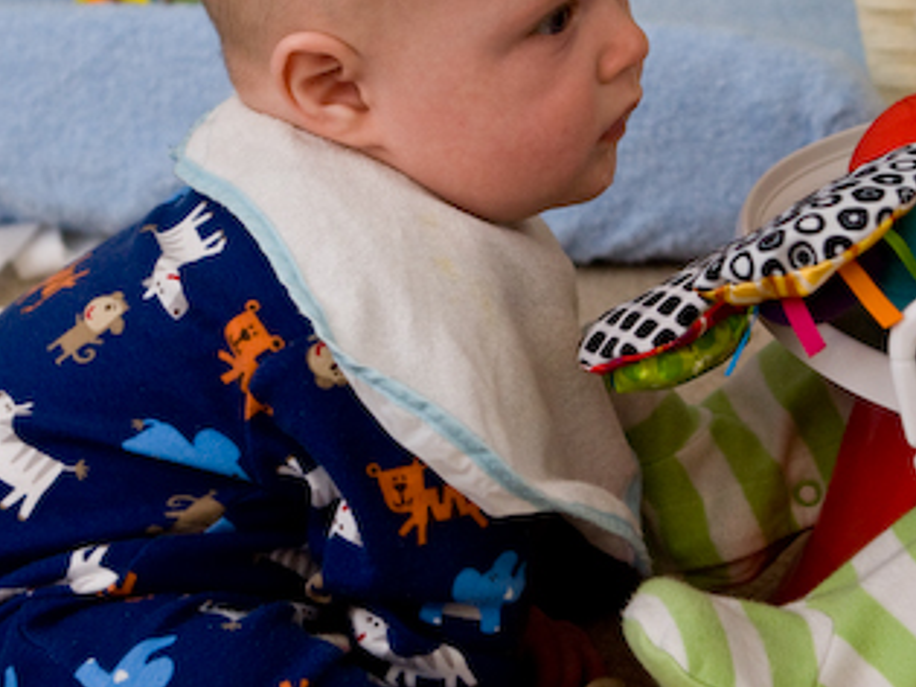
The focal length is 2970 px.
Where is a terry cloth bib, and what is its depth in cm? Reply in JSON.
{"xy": [434, 324], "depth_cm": 91.5}
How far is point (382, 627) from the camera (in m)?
0.924
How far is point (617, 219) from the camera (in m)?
1.260
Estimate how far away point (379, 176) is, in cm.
94.3
